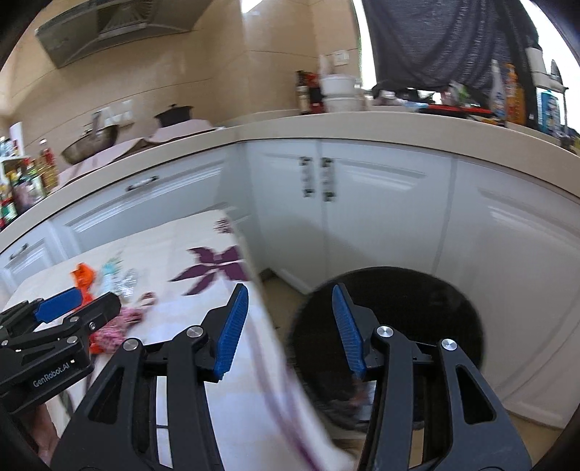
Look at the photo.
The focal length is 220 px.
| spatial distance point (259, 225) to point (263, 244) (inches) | 3.7 |
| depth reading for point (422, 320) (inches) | 12.5 |
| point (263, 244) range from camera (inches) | 41.2 |
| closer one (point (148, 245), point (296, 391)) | point (296, 391) |
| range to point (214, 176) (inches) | 31.2 |
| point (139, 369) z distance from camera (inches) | 2.1 |
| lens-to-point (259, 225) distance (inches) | 39.6 |
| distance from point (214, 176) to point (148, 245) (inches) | 19.1 |
